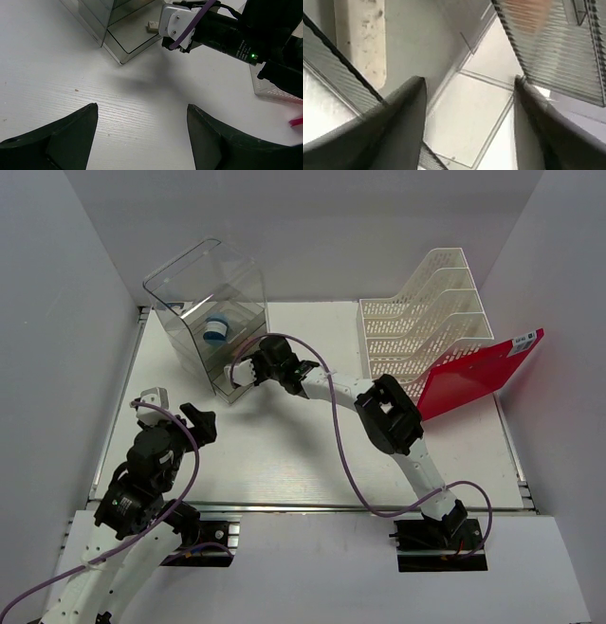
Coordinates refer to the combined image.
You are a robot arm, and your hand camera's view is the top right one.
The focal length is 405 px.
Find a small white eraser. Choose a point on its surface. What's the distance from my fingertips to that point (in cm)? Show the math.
Where the fingertips would meet: pixel (468, 86), depth ≈ 14.9 cm
Small white eraser: pixel (360, 33), depth ≈ 18.7 cm
Forward = object depth − fingertip depth = 18.7 − 14.9 = 3.8 cm
Right of the fingertips ≈ -5.2 cm
Down from the fingertips ≈ -2.0 cm
Distance = √(forward² + right² + down²) = √(3.8² + (-5.2)² + (-2.0)²) = 6.7 cm
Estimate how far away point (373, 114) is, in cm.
10.6
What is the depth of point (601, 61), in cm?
18.9
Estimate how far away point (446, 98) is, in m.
0.280
